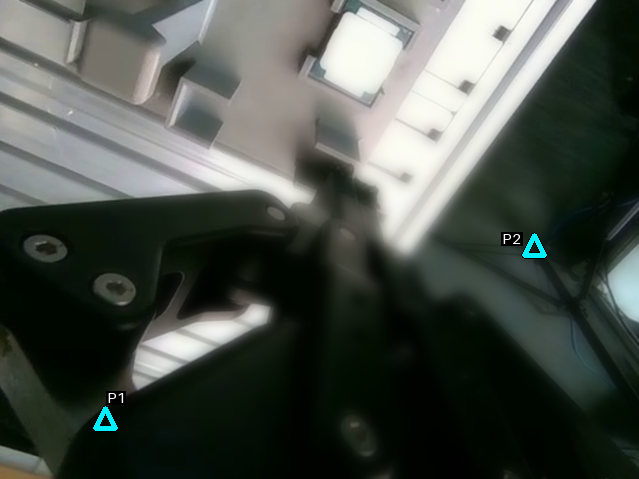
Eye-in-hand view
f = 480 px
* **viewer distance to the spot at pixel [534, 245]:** 141 cm
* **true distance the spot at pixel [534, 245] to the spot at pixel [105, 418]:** 150 cm
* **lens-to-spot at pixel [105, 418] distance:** 6 cm
